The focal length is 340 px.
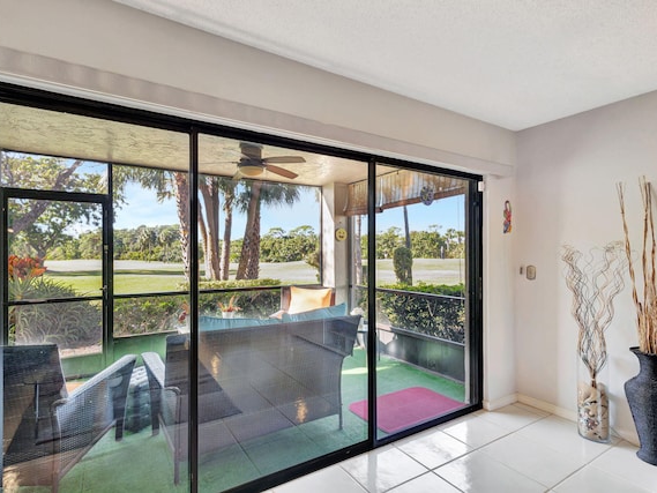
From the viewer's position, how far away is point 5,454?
1.45m

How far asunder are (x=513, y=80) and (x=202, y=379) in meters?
2.78

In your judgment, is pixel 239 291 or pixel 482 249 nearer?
pixel 239 291

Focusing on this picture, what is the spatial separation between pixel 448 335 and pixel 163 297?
2472 millimetres

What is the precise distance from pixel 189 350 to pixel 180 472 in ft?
2.25

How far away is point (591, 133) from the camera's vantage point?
286 cm

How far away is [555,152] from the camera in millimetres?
3074

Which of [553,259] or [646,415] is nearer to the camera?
[646,415]

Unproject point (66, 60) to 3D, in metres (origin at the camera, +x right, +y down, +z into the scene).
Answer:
(-1.14, -0.81, 1.41)

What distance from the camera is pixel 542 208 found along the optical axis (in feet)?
10.4

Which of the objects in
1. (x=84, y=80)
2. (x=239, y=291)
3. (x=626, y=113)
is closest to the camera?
(x=84, y=80)

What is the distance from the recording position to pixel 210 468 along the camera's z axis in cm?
195

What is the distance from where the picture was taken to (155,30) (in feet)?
5.32

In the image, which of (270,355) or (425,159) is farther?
(425,159)

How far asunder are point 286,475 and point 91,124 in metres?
2.35

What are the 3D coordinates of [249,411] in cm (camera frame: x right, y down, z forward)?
(-50, 104, 210)

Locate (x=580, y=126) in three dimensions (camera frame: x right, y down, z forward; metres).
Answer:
(2.12, -1.02, 2.93)

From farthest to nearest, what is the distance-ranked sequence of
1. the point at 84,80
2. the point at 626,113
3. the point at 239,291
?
1. the point at 626,113
2. the point at 239,291
3. the point at 84,80

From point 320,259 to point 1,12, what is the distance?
197 cm

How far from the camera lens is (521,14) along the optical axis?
1.66m

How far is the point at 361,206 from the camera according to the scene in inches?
101

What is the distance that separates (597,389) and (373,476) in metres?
1.91

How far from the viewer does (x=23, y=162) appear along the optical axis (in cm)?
152
